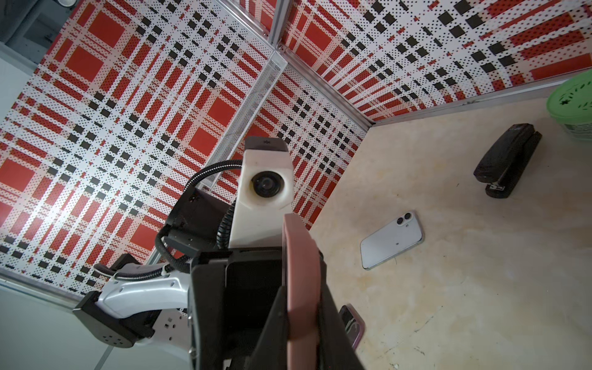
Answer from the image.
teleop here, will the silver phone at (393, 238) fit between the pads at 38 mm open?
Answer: No
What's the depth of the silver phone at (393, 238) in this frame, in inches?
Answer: Approx. 16.9 in
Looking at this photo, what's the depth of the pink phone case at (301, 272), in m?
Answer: Approx. 0.078 m
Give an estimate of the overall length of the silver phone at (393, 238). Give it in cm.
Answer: Approx. 14.5 cm
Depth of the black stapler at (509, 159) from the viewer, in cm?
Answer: Approx. 29.2 cm
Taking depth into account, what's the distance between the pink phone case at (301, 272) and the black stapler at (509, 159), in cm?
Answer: Approx. 37.0 cm
